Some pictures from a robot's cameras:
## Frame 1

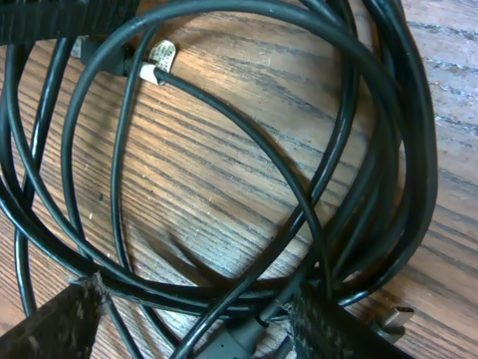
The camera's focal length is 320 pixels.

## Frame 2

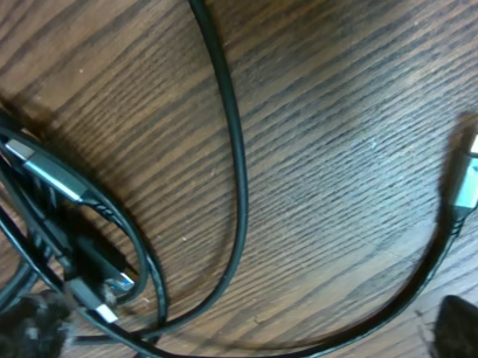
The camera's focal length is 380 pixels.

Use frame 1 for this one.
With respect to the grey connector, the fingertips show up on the left side of the frame.
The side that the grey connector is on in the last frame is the left.
